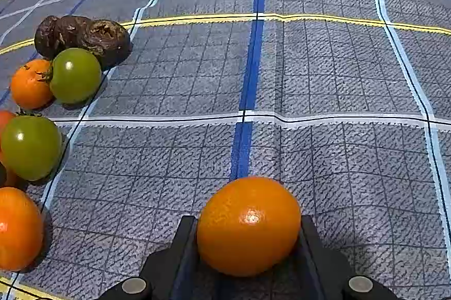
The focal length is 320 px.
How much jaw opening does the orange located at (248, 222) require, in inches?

1.5 in.

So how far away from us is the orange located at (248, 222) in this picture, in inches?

3.9 in.

